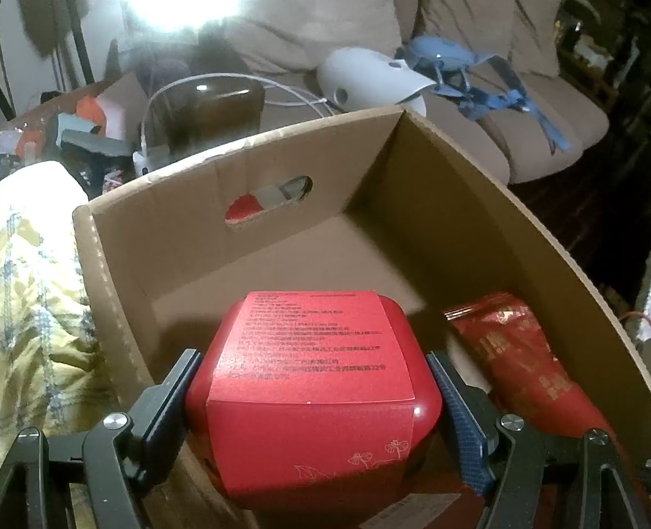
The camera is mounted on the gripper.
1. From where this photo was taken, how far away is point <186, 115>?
About 28.6 centimeters.
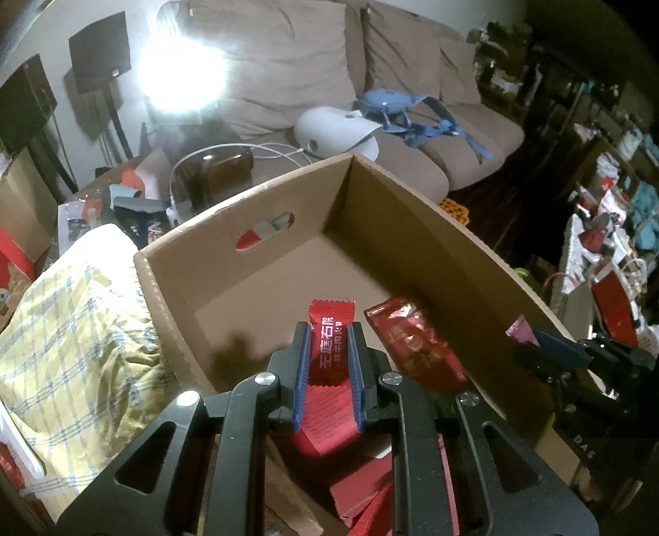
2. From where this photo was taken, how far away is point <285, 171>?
About 55.3 centimeters.
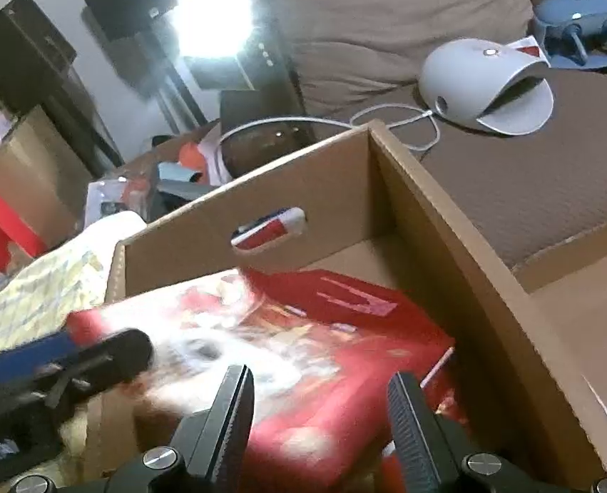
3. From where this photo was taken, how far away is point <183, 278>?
About 39.1 centimeters.
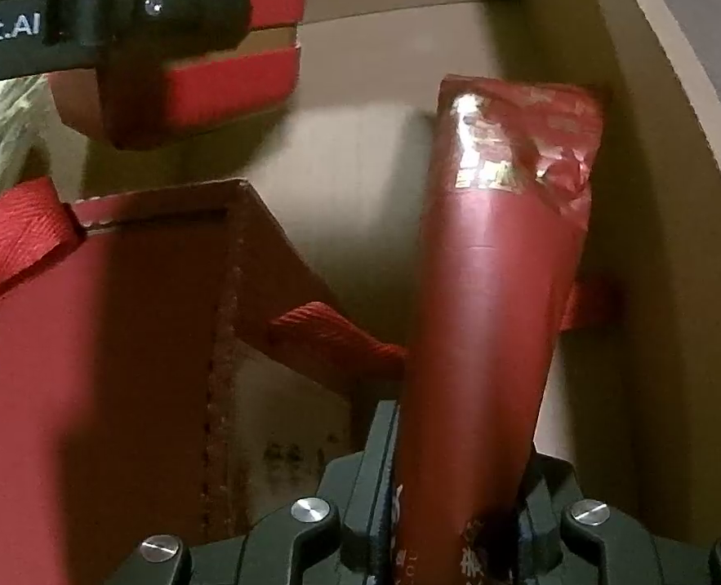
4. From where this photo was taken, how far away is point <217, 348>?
About 10.3 centimeters.
